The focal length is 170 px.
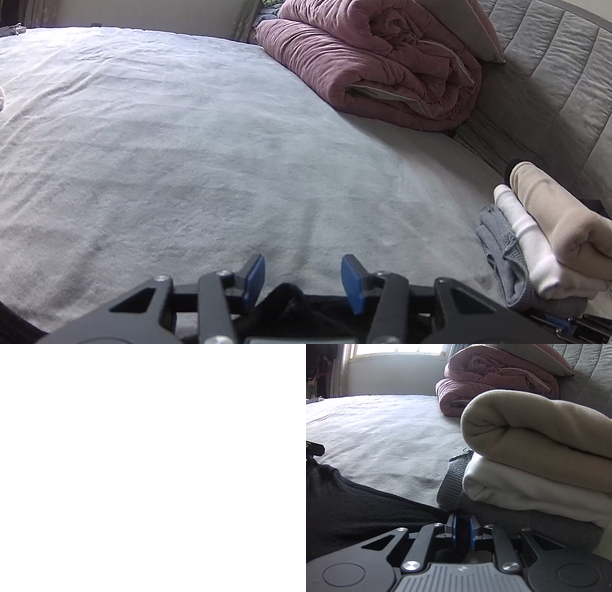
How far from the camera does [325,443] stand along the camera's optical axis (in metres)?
0.280

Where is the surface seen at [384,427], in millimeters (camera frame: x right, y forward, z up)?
(-192, 395, 105)

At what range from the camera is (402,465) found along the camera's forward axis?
24.2 cm

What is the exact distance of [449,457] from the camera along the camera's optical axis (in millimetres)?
285

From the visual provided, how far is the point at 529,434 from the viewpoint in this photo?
0.126 m

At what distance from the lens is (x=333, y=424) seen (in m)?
0.401

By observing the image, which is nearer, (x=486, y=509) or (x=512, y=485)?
(x=512, y=485)

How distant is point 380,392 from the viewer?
76.55 inches

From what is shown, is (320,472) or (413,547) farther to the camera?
(320,472)

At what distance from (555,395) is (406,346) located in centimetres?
216.3

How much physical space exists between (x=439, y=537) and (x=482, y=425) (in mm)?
94

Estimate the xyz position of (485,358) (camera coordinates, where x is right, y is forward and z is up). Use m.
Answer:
(0.101, 0.550, 0.425)

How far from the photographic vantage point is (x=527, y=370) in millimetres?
574

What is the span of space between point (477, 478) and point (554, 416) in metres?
0.082

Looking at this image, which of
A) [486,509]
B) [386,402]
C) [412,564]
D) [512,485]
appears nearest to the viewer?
[412,564]

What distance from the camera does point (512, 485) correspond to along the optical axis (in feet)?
0.446

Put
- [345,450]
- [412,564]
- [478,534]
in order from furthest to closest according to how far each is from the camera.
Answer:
[345,450] > [478,534] > [412,564]

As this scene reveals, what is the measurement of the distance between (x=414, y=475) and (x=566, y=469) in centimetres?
18.2

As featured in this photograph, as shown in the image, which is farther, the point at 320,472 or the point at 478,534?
the point at 320,472

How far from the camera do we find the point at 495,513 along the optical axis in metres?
0.154

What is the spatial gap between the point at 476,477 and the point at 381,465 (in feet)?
0.519

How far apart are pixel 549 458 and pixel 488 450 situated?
0.051 m

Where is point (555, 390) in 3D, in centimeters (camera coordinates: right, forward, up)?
(42.3, 59.4, 34.8)
